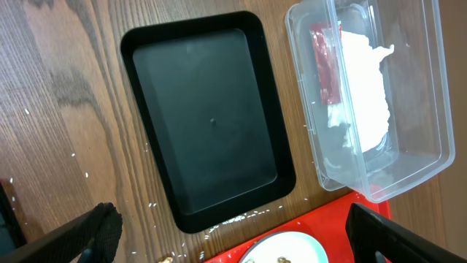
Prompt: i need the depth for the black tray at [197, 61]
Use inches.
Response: 13.5 in

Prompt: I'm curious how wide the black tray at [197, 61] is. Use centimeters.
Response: 19.7 cm

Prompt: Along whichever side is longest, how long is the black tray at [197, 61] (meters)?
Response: 0.287 m

